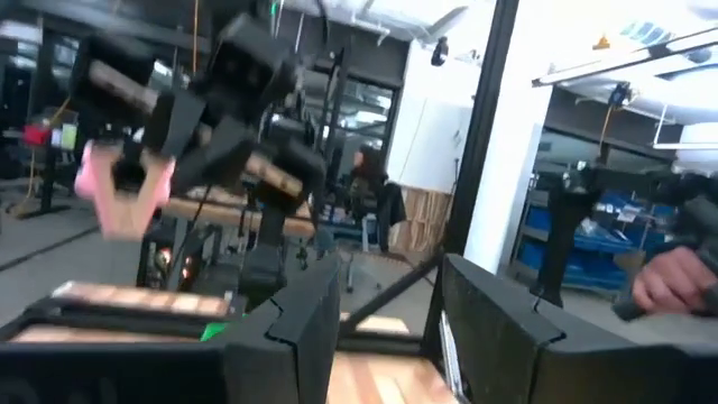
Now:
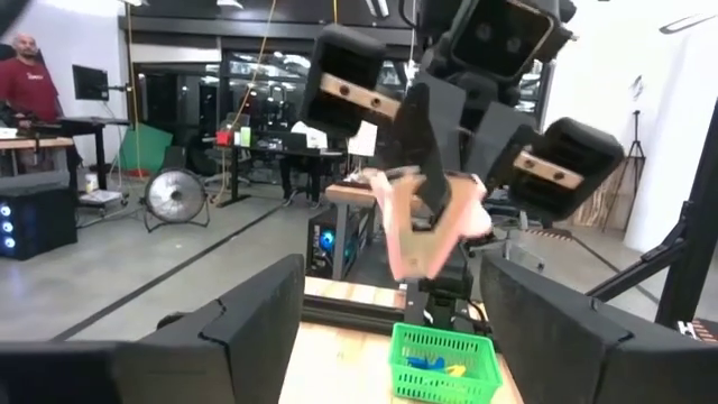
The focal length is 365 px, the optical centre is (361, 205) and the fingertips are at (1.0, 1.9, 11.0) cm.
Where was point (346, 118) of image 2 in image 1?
[121, 110]
